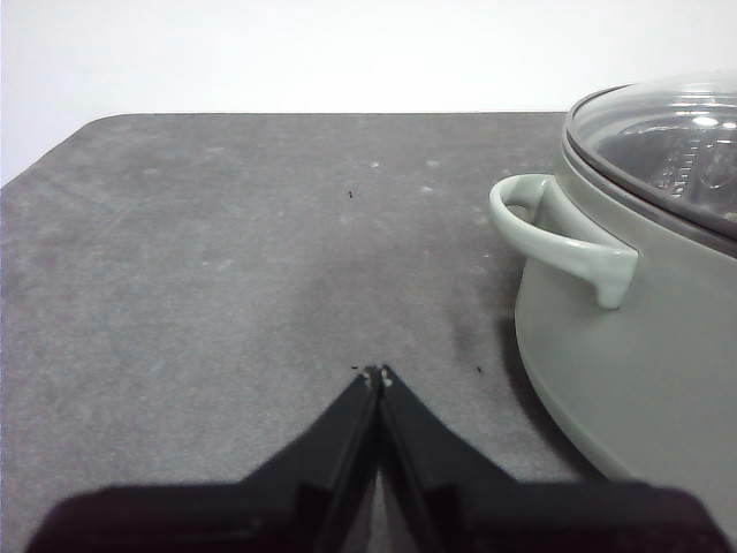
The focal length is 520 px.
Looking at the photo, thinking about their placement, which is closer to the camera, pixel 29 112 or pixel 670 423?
pixel 670 423

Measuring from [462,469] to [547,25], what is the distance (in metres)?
0.773

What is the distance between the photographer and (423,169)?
0.574 meters

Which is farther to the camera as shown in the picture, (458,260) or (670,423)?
(458,260)

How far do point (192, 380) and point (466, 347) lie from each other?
163 millimetres

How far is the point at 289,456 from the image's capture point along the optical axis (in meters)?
0.087

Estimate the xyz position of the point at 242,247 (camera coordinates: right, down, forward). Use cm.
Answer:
(-10.9, -2.5, 42.5)

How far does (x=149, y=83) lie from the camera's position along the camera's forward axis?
0.724m

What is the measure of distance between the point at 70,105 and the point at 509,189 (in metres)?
0.726

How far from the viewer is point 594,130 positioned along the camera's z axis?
0.896 ft

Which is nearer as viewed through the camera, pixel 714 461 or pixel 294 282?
pixel 714 461

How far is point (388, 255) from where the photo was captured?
16.48 inches

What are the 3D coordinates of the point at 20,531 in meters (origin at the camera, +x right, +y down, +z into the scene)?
(-0.152, 0.108, 0.221)

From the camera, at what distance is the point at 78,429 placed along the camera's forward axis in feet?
0.878

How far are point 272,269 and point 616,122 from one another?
25.1 cm

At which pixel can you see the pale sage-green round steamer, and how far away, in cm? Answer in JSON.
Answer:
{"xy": [645, 347], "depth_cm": 18.9}

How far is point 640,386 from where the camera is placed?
19.5cm

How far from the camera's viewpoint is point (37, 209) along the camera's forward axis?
18.65 inches
